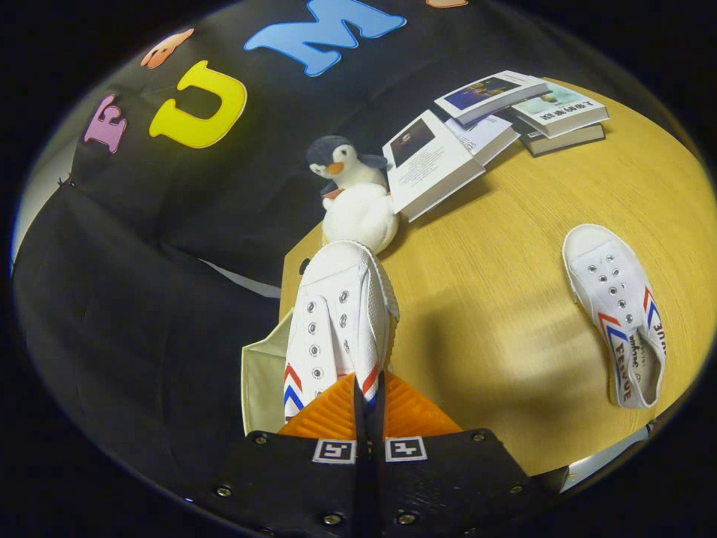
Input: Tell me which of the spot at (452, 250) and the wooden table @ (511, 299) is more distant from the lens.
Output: The spot at (452, 250)
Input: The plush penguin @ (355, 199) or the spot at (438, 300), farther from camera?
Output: The plush penguin @ (355, 199)
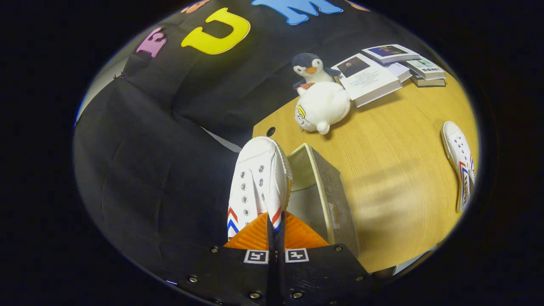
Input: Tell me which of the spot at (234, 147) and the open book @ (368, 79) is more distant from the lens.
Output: The spot at (234, 147)
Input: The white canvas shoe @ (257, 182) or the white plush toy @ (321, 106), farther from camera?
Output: The white plush toy
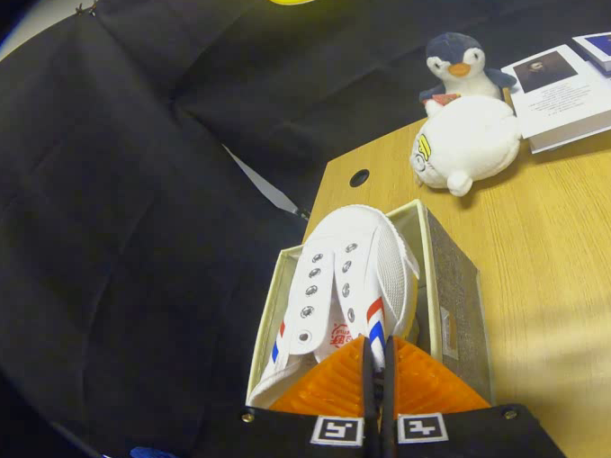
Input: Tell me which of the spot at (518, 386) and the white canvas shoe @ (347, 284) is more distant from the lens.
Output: The spot at (518, 386)
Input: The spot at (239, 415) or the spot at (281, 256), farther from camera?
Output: The spot at (281, 256)
